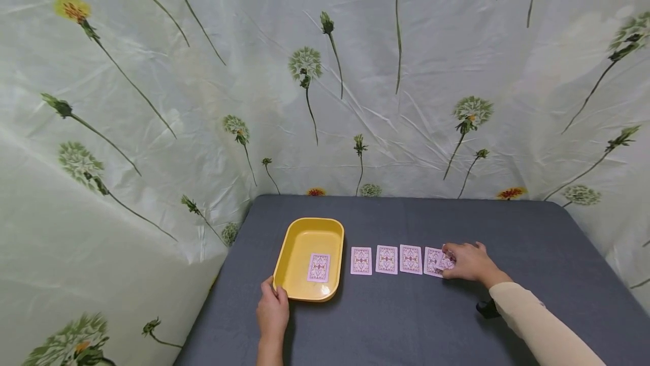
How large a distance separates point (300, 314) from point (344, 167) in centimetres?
46.1

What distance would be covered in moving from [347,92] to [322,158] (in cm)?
24.0

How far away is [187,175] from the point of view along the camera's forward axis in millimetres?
605

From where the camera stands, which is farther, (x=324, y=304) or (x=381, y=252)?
(x=381, y=252)

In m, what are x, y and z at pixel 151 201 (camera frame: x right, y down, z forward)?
(-0.365, 0.041, 0.489)

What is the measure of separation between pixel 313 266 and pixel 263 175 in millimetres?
369

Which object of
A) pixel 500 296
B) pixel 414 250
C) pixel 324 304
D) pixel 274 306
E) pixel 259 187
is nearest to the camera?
pixel 500 296

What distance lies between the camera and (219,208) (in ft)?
2.411

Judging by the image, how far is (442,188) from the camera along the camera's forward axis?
760 millimetres

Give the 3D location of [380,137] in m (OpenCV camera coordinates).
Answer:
(0.142, -0.138, 0.652)

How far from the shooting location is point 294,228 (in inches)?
27.08

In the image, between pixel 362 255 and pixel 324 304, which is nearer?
pixel 324 304

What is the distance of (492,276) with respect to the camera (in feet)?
1.578

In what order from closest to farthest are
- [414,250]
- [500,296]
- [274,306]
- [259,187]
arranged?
[500,296] → [274,306] → [414,250] → [259,187]

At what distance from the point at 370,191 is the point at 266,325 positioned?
20.55 inches

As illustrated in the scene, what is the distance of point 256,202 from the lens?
884 millimetres

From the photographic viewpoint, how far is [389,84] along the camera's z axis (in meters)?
0.547

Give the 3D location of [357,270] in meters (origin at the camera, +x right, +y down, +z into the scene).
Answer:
(0.078, 0.260, 0.641)

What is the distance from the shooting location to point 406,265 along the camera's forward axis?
0.636 m

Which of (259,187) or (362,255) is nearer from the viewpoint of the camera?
(362,255)

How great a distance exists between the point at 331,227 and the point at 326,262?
110 millimetres

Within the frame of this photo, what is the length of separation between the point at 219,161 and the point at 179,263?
329 millimetres

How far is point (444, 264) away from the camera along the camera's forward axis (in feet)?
1.966
